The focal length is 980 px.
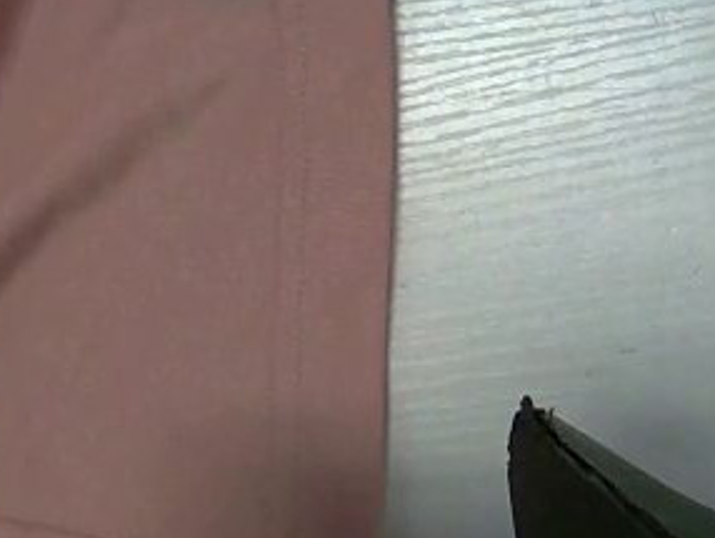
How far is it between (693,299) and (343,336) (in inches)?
2.91

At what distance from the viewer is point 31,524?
0.783 ft

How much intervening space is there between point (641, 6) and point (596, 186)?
37 mm

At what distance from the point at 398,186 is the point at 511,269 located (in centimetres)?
3.0

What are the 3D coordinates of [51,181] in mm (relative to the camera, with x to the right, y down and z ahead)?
(-74, -21, 233)

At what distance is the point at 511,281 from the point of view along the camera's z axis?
21.3 cm

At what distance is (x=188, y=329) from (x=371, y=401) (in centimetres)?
4.6

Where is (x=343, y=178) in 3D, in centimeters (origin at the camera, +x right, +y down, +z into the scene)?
(-0.3, -2.0, 21.9)

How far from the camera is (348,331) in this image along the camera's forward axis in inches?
8.68

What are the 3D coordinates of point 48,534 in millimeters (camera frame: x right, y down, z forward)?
(-78, 67, 238)

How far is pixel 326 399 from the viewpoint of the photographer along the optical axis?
0.222 meters

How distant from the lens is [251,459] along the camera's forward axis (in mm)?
226

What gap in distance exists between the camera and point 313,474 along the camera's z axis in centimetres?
22.3

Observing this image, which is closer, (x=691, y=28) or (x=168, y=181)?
(x=691, y=28)

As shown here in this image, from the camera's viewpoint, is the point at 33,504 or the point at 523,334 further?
the point at 33,504

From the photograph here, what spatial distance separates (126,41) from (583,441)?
0.149 meters

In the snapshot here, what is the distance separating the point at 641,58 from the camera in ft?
0.676

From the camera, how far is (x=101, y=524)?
0.769ft

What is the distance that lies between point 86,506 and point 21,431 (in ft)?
0.083

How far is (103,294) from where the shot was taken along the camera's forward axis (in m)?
0.232

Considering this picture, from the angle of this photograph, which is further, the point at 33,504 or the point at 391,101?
the point at 33,504
